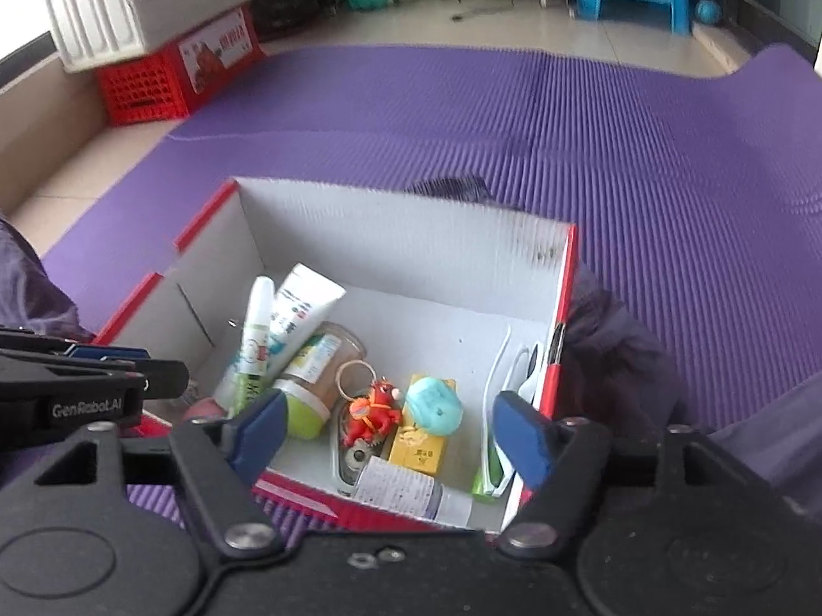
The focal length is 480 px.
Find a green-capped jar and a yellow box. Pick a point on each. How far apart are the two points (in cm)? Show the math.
Green-capped jar: pixel (307, 395), depth ~ 31.1 cm
Yellow box: pixel (419, 449), depth ~ 29.0 cm
Gap in the image plane ~ 8.0 cm
Depth gap = 31.1 - 29.0 = 2.1 cm
Straight-line distance = sqrt(gap in the image plane**2 + depth gap**2) = sqrt(8.0**2 + 2.1**2) = 8.3 cm
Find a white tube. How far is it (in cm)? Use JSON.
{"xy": [301, 308], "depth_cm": 34.5}
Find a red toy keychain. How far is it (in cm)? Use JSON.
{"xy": [371, 411], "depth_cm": 30.7}
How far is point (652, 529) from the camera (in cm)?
5.3
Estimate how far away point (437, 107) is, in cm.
70.9
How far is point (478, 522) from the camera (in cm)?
27.7
